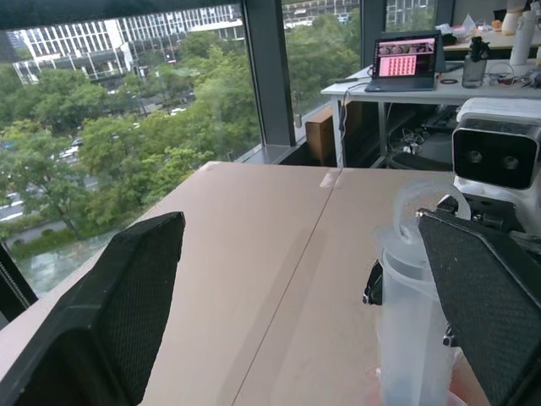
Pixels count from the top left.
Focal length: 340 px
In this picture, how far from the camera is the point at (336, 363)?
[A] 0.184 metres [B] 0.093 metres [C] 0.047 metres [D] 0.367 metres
[D] 0.367 metres
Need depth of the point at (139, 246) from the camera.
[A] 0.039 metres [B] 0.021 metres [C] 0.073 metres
[C] 0.073 metres
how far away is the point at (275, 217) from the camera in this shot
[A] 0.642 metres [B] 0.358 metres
[A] 0.642 metres
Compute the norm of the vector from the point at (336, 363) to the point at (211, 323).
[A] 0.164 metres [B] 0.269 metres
[A] 0.164 metres
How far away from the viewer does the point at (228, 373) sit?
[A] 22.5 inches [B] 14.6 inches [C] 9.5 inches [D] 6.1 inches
[B] 14.6 inches
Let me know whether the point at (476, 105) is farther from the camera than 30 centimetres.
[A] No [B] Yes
[A] No
